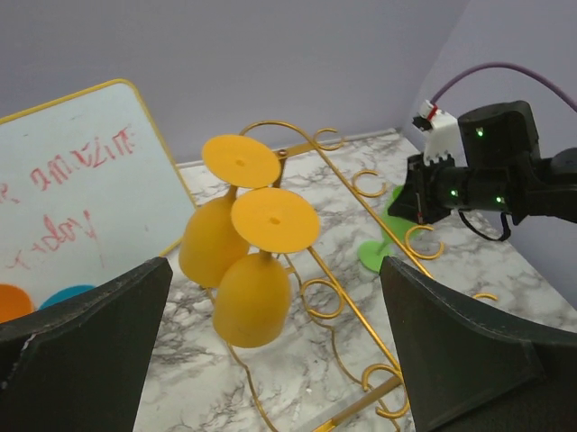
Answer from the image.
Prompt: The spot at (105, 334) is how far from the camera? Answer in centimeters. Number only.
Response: 9.7

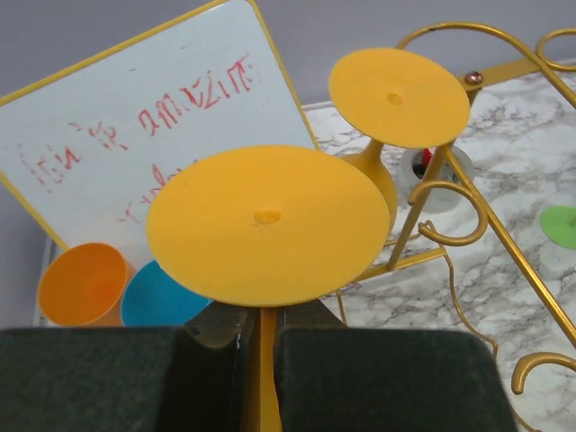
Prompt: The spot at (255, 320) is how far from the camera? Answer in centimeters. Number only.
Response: 8.5

